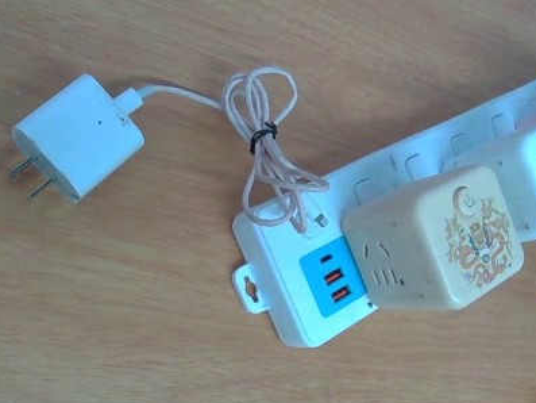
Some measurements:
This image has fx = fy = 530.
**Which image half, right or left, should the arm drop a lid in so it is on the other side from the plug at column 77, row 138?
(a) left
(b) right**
(b) right

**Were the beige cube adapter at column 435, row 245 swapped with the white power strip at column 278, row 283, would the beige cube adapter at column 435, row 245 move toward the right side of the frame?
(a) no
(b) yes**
(a) no

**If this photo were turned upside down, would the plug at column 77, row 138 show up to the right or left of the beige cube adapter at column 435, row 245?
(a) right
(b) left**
(a) right

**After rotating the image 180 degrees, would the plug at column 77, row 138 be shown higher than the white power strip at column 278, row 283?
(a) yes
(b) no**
(b) no

